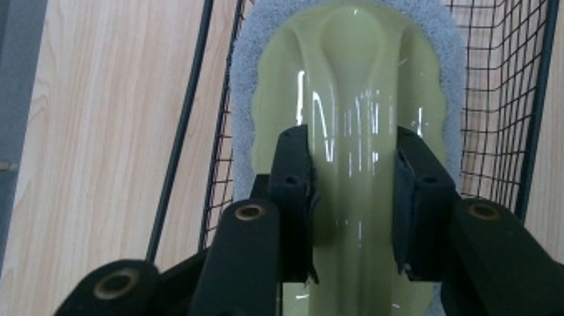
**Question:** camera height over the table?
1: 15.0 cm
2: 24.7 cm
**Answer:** 2

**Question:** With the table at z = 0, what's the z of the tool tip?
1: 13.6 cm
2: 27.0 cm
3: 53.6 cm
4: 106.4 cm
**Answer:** 1

